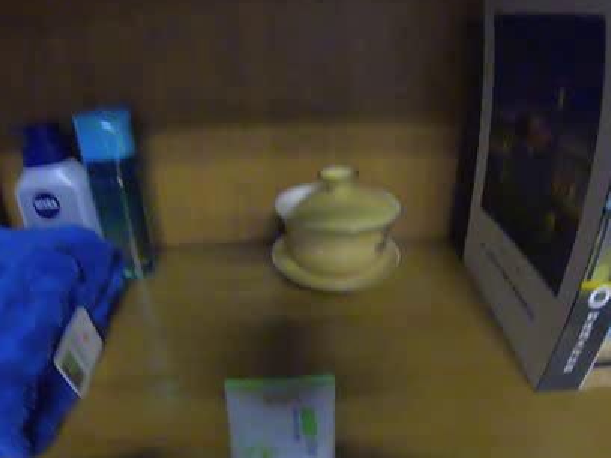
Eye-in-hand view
Question: The blue cap at x=44, y=140 — depth, in centimeters? Number only.
Answer: 32.9

Question: the camera and the saucer at x=338, y=284 more than 50 cm apart? Write 1 for yes and 0 for no.
Answer: 0

Question: distance camera the blue bottle at x=113, y=179
[centimeters] Number only.
Answer: 33.3

Question: So which is further, pixel x=412, y=227 or pixel x=57, y=316?
Answer: pixel x=412, y=227

Question: Please determine whether pixel x=577, y=39 is closer to the camera than pixel x=550, y=66. Write 1 for yes and 0 for no.
Answer: 1

Question: what depth is the wooden countertop at x=451, y=413 at
[centimeters] Number only.
Answer: 23.6

